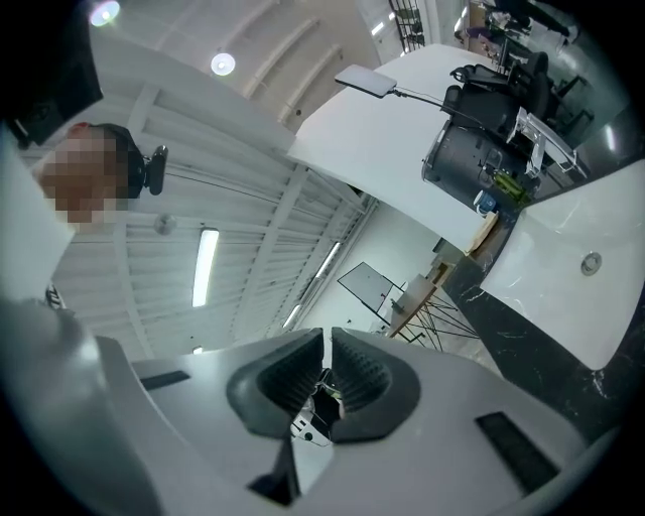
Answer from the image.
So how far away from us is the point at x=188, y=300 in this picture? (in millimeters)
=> It's roughly 1886 millimeters from the lens.
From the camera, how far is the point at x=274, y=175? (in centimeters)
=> I'd estimate 190.1 centimeters.
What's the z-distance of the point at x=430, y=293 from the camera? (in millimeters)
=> Close to 1088 millimeters.
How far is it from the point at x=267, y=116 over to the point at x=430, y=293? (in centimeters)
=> Straight line: 219.8 centimeters.
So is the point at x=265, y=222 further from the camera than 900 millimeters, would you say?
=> yep
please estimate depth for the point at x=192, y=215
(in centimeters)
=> Estimated at 137.4 centimeters.
